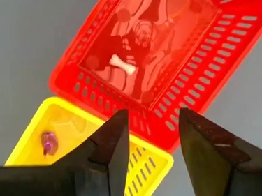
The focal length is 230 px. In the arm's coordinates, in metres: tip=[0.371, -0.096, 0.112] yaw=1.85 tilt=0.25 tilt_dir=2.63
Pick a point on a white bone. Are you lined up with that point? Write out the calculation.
White bone: pixel (121, 64)
Where the gripper would land: (121, 82)
Error right in the image ≈ -0.001 m
Error up in the image ≈ 0.017 m
Image right, in the arm's axes = (cos(yaw), sin(yaw)) = (cos(1.85), sin(1.85)) = (-0.276, 0.961)
Image up, in the arm's axes = (-sin(yaw), cos(yaw)) = (-0.961, -0.276)
Move = error right × image right + error up × image up = -0.001 × (-0.276, 0.961) + 0.017 × (-0.961, -0.276) = (-0.016, -0.006) m
Goal = tip + move = (0.371, -0.096) + (-0.016, -0.006) = (0.355, -0.102) m
Distance to move = √((-0.016)² + (-0.006)²) = 0.017 m
Lined up (within 0.02 m)? 0.017 < 0.02, so yes
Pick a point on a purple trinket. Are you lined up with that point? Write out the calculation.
Purple trinket: pixel (49, 143)
Where the gripper would land: (121, 82)
Error right in the image ≈ -0.070 m
Error up in the image ≈ -0.058 m
Image right, in the arm's axes = (cos(yaw), sin(yaw)) = (cos(1.85), sin(1.85)) = (-0.276, 0.961)
Image up, in the arm's axes = (-sin(yaw), cos(yaw)) = (-0.961, -0.276)
Move = error right × image right + error up × image up = -0.070 × (-0.276, 0.961) + (-0.058) × (-0.961, -0.276) = (0.075, -0.051) m
Goal = tip + move = (0.371, -0.096) + (0.075, -0.051) = (0.446, -0.147) m
Distance to move = √(0.075² + (-0.051)²) = 0.091 m
Lined up (within 0.02 m)? 0.091 ≥ 0.02, so no
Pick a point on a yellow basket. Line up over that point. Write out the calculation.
Yellow basket: pixel (66, 137)
Where the gripper would land: (121, 82)
Error right in the image ≈ -0.054 m
Error up in the image ≈ -0.054 m
Image right, in the arm's axes = (cos(yaw), sin(yaw)) = (cos(1.85), sin(1.85)) = (-0.276, 0.961)
Image up, in the arm's axes = (-sin(yaw), cos(yaw)) = (-0.961, -0.276)
Move = error right × image right + error up × image up = -0.054 × (-0.276, 0.961) + (-0.054) × (-0.961, -0.276) = (0.067, -0.037) m
Goal = tip + move = (0.371, -0.096) + (0.067, -0.037) = (0.438, -0.133) m
Distance to move = √(0.067² + (-0.037)²) = 0.077 m
Lined up already (within 0.02 m)? 0.077 ≥ 0.02, so no
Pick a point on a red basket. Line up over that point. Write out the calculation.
Red basket: pixel (167, 49)
Where the gripper would land: (121, 82)
Error right in the image ≈ 0.045 m
Error up in the image ≈ 0.031 m
Image right, in the arm's axes = (cos(yaw), sin(yaw)) = (cos(1.85), sin(1.85)) = (-0.276, 0.961)
Image up, in the arm's axes = (-sin(yaw), cos(yaw)) = (-0.961, -0.276)
Move = error right × image right + error up × image up = 0.045 × (-0.276, 0.961) + 0.031 × (-0.961, -0.276) = (-0.042, 0.035) m
Goal = tip + move = (0.371, -0.096) + (-0.042, 0.035) = (0.329, -0.061) m
Distance to move = √((-0.042)² + 0.035²) = 0.055 m
Lined up already (within 0.02 m)? 0.055 ≥ 0.02, so no
